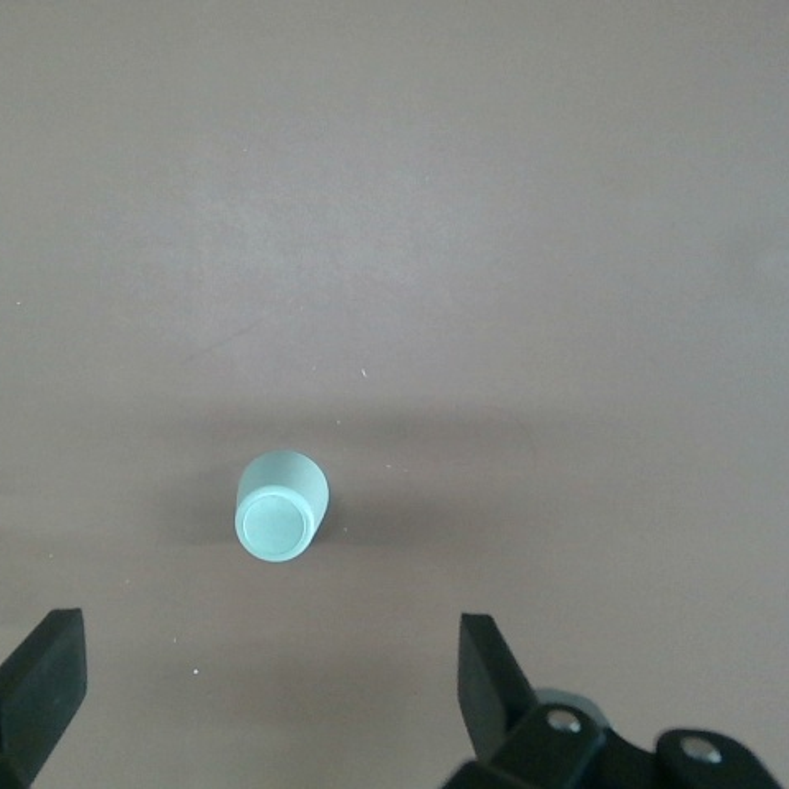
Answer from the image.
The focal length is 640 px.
Prompt: Robot, how far forward along the tool axis is the light blue cup seen at x=281, y=492 from your fingertips? No need to be exact.
Response: 28cm.

